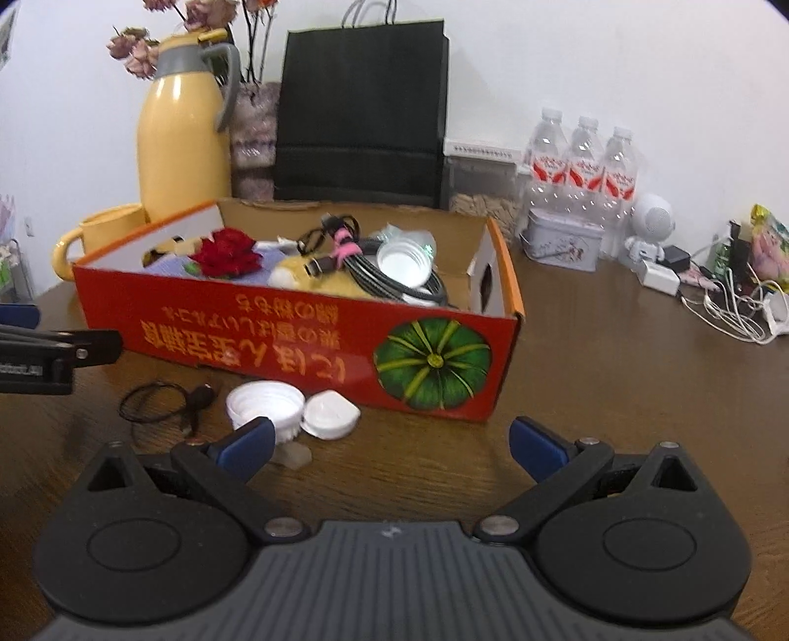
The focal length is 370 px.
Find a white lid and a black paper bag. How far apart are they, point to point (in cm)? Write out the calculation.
White lid: pixel (330, 414), depth ~ 18.8 cm
Black paper bag: pixel (363, 101), depth ~ 45.2 cm
Gap across the image ~ 37.1 cm
Depth gap = 45.2 - 18.8 = 26.4 cm
Total distance = sqrt(gap across the image**2 + depth gap**2) = sqrt(37.1**2 + 26.4**2) = 45.5 cm
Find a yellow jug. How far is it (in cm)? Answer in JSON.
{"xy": [185, 119], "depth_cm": 36.2}
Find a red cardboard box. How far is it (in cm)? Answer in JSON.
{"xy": [439, 361], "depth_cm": 18.6}
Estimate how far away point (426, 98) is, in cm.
42.5
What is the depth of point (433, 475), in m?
0.172
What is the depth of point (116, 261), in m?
0.257
